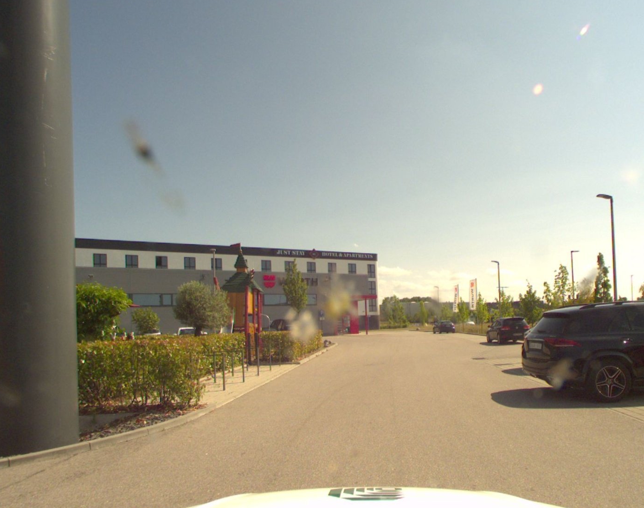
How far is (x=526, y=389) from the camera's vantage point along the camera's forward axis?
346 inches

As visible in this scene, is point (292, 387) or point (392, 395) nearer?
point (392, 395)

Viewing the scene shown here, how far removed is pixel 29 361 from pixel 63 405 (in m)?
0.72

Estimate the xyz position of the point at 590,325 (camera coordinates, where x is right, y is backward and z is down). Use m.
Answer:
(4.85, -7.65, 1.26)

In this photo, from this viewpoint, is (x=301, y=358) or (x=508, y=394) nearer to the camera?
(x=508, y=394)

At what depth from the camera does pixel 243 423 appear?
6437 mm

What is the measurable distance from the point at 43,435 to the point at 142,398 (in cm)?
159

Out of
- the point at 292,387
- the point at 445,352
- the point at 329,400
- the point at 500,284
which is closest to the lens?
the point at 329,400

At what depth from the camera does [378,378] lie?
11.1m

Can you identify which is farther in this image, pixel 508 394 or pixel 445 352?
pixel 445 352

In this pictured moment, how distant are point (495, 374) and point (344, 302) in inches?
1671

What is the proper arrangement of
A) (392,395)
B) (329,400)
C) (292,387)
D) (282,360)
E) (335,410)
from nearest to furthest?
(335,410) → (329,400) → (392,395) → (292,387) → (282,360)

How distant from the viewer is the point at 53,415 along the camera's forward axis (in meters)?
5.97

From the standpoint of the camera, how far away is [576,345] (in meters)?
7.54

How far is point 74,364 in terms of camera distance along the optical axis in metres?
6.46

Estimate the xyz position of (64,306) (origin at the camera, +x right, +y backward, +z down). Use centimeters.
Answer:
(-351, -645, 74)

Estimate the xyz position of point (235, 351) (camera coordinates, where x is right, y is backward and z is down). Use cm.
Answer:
(-284, -1502, 323)

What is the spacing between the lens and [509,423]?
5.95 metres

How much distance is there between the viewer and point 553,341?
25.8ft

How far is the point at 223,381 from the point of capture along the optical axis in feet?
37.9

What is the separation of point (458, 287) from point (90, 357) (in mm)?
61029

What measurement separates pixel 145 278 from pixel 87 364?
119 feet

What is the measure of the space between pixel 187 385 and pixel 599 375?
7173 millimetres
